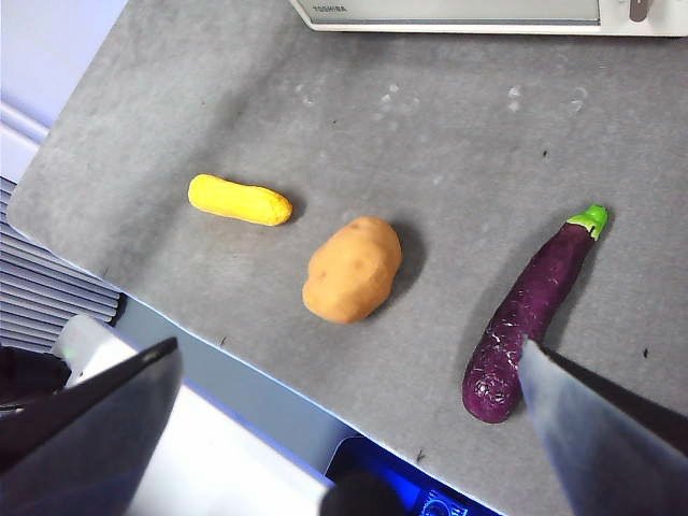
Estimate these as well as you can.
Q: If a robot told to pick up whichever of the eggplant or the potato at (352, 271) is on the left grabbed the wrong one, which did it grab?
A: the eggplant
Q: If the arm must approach the potato from the side without crossing over the eggplant in the image, should it come from the right or left?
A: left
